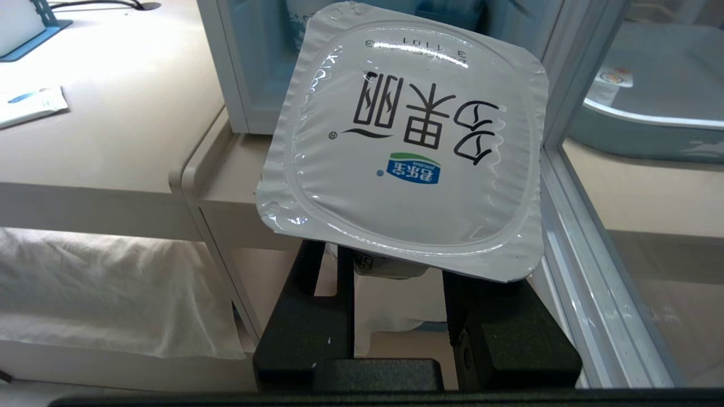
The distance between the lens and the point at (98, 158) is 46 cm.
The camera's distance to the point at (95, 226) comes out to 48 cm.
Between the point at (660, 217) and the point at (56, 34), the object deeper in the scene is the point at (56, 34).
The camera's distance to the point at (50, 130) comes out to 50 cm.
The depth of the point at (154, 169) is 45 cm.
